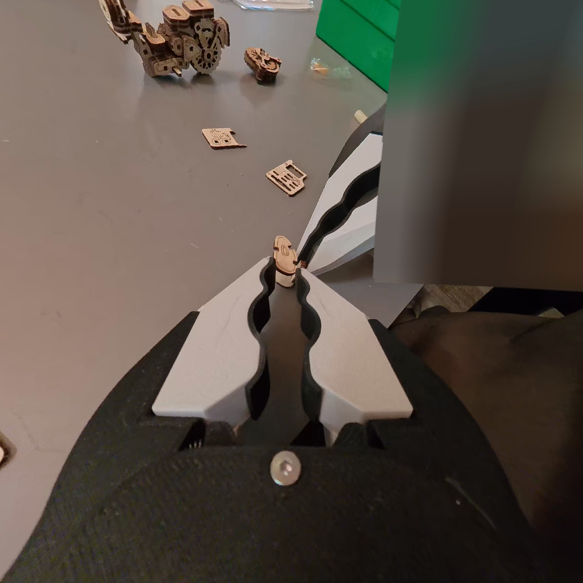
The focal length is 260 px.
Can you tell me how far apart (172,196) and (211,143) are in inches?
2.64

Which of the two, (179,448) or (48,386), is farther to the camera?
(48,386)

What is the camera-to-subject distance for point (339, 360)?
78mm

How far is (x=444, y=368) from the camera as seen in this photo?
0.174 m

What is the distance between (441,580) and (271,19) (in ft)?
1.861

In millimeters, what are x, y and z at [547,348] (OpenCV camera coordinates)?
(163, 37, 166)

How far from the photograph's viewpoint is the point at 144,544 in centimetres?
4.1

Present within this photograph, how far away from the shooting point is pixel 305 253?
170 millimetres

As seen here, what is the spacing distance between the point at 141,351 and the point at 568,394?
8.60 inches

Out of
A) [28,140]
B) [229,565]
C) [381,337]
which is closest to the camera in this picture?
[229,565]

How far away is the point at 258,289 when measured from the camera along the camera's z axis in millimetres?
109

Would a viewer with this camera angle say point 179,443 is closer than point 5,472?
Yes

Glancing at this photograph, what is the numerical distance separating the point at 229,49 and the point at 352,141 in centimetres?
24.4

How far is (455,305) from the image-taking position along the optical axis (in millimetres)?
1120

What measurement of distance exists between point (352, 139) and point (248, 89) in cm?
16.8

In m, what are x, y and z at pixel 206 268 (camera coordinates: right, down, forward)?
(-0.053, -0.014, 0.161)

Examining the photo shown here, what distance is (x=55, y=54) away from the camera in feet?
0.674

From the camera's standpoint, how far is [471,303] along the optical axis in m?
1.214

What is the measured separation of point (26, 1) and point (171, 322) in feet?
1.074

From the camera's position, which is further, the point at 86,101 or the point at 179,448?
the point at 86,101

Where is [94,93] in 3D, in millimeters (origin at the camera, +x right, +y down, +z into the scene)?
(-152, -152, 199)

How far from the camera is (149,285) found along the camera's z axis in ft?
0.476

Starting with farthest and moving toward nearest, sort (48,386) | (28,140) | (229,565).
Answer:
(28,140)
(48,386)
(229,565)
